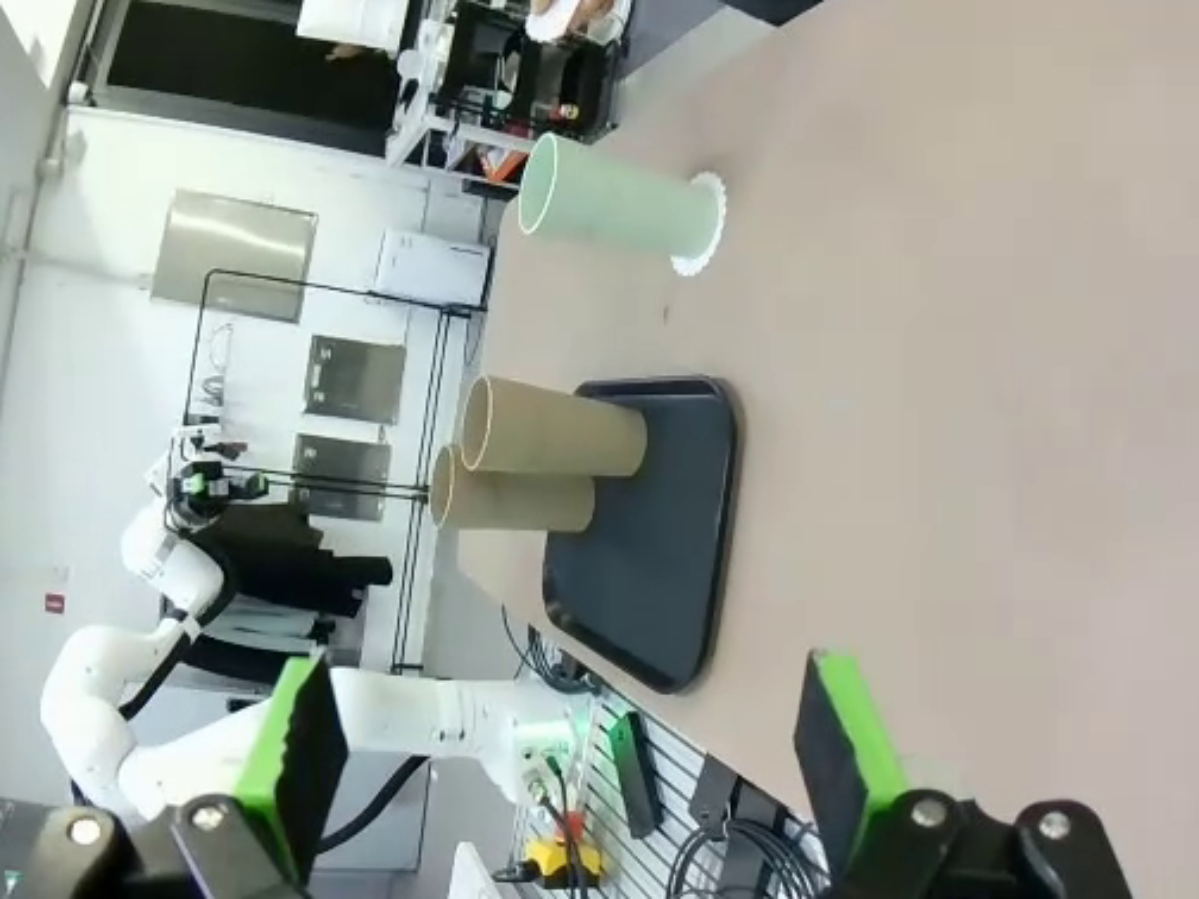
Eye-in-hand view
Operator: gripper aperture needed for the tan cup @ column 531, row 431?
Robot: 7.2 cm
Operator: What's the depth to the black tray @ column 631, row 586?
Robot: 78.0 cm
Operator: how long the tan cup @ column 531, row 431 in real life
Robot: 16.9 cm
